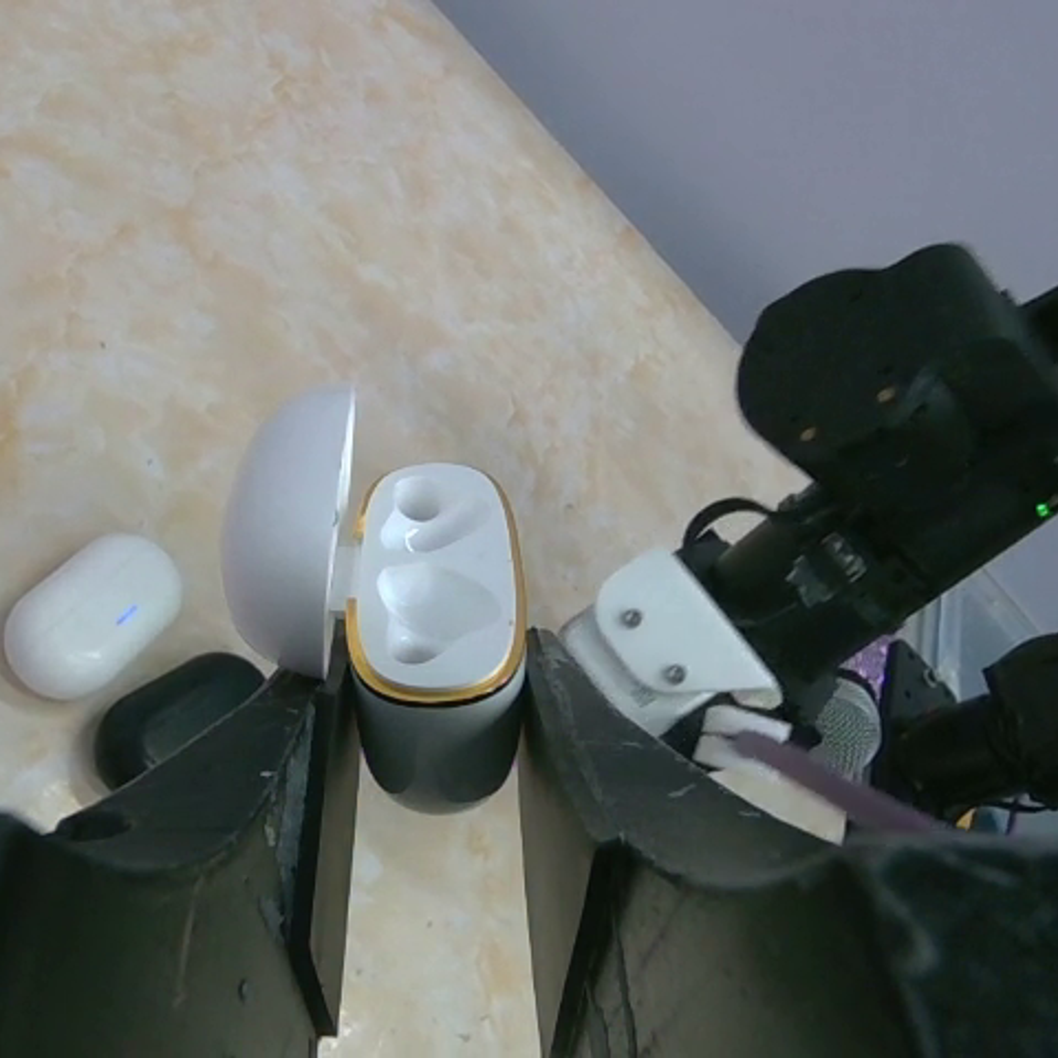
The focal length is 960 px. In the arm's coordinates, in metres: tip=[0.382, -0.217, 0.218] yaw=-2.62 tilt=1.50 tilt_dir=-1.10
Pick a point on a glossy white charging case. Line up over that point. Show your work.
Glossy white charging case: pixel (408, 567)
Where the gripper would land: (69, 915)
Offset right in the picture ≈ -0.020 m (as if seen from straight overhead; perspective puts the point's pixel right of the landing spot)
Offset up in the picture ≈ -0.005 m (as if seen from straight overhead; perspective puts the point's pixel above the landing spot)
Picture right, in the arm's axes = (cos(yaw), sin(yaw)) = (cos(-2.62), sin(-2.62)) = (-0.867, -0.498)
Picture up, in the arm's axes = (-sin(yaw), cos(yaw)) = (0.498, -0.867)
Move = offset right · picture right + offset up · picture up = -0.020 · (-0.867, -0.498) + (-0.005) · (0.498, -0.867) = (0.015, 0.014) m
Goal = tip + move = (0.382, -0.217) + (0.015, 0.014) = (0.397, -0.203) m
Distance to move = √(0.015² + 0.014²) = 0.021 m
Lined up to begin with (within 0.02 m)? 0.021 ≥ 0.02, so no
